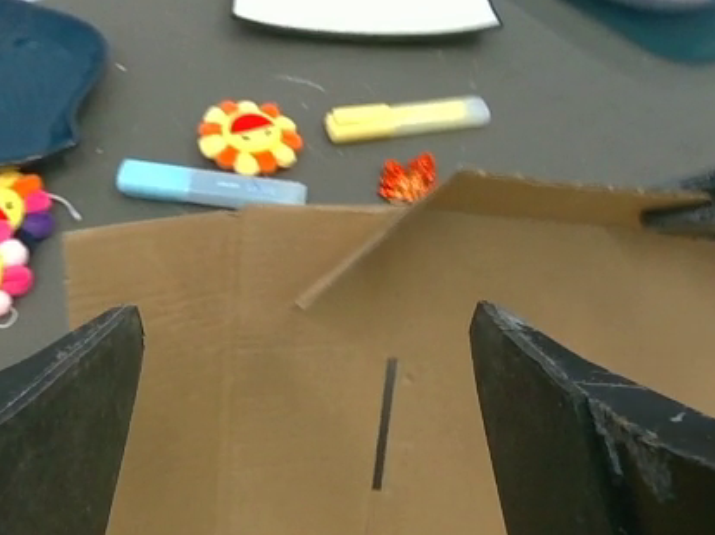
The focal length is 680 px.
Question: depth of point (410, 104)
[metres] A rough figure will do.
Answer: 0.48 metres from the camera.

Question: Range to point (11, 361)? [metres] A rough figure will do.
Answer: I'd say 0.34 metres.

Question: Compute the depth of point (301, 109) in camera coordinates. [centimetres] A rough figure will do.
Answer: Approximately 48 centimetres.

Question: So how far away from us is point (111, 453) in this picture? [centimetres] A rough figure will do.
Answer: Looks like 13 centimetres.

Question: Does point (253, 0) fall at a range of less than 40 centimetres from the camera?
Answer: No

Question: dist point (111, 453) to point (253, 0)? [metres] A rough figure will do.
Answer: ~0.47 metres

